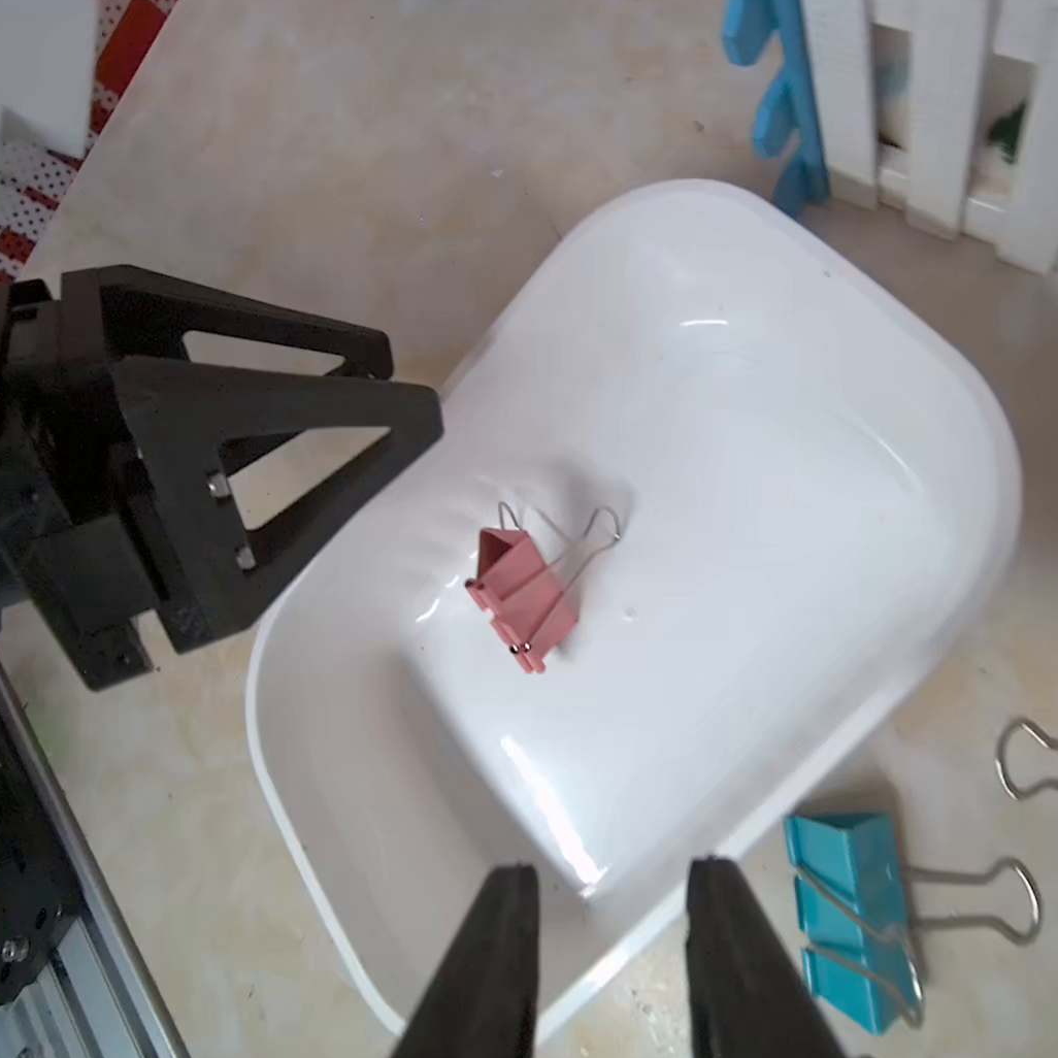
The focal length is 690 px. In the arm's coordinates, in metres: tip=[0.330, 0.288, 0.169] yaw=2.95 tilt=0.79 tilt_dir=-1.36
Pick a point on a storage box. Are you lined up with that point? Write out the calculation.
Storage box: at (765, 364)
Going straight down, the gripper lands at: (739, 825)
Gap right in the image ≈ 0.006 m
Gap up in the image ≈ 0.144 m
Image right, in the arm's axes = (cos(yaw), sin(yaw)) = (cos(2.95), sin(2.95)) = (-0.982, 0.190)
Image up, in the arm's axes = (-sin(yaw), cos(yaw)) = (-0.190, -0.982)
Move = gap right * image right + gap up * image up = 0.006 * (-0.982, 0.190) + 0.144 * (-0.190, -0.982) = (-0.033, -0.140) m
Goal = tip + move = (0.330, 0.288) + (-0.033, -0.140) = (0.297, 0.148) m
Distance to move = sqrt((-0.033)^2 + (-0.140)^2) = 0.144 m
Lined up (within 0.02 m)? 0.144 >= 0.02, so no
